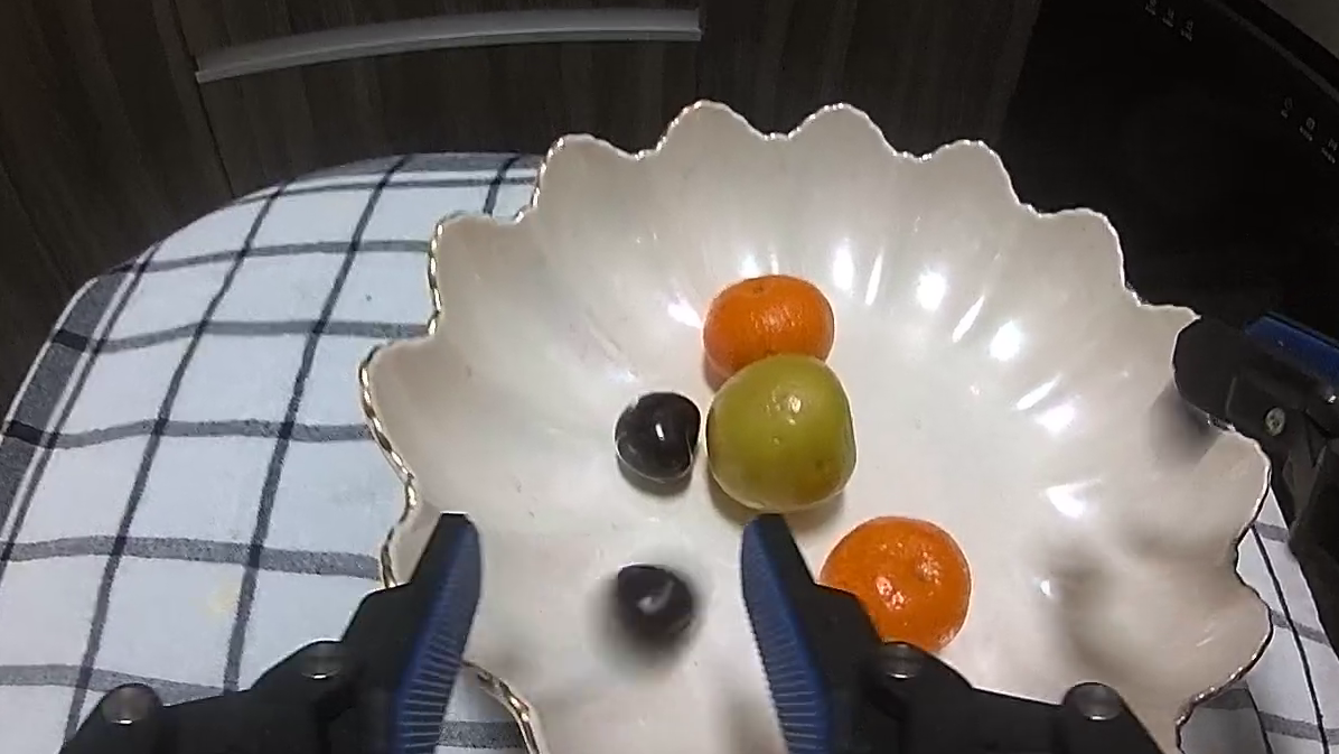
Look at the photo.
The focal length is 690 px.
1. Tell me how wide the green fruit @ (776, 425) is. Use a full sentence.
To grasp the green fruit @ (776, 425), the gripper must open about 43 millimetres.
